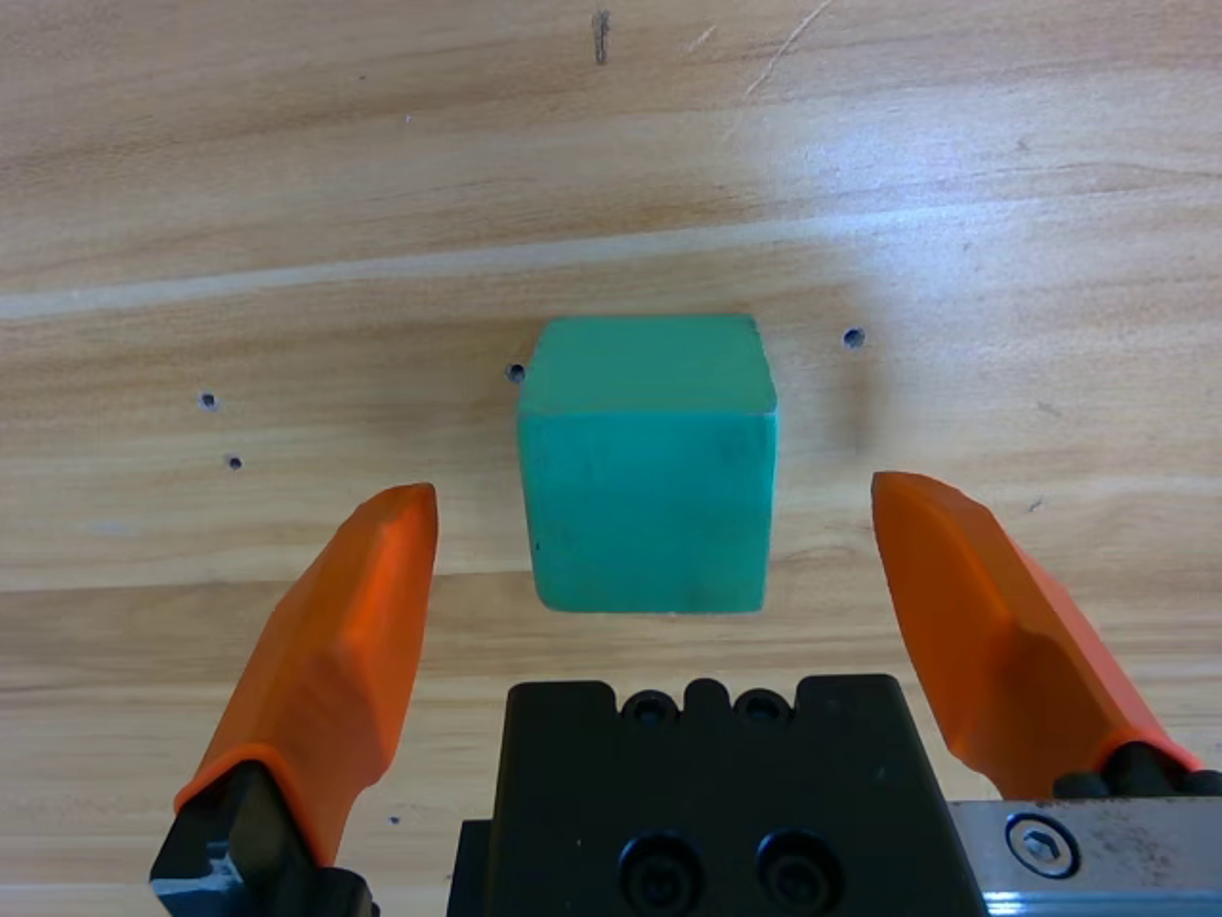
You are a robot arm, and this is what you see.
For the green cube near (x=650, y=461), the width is 3.9 centimetres.
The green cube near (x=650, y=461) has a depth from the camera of 11.5 centimetres.
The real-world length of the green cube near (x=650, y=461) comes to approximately 5.5 centimetres.
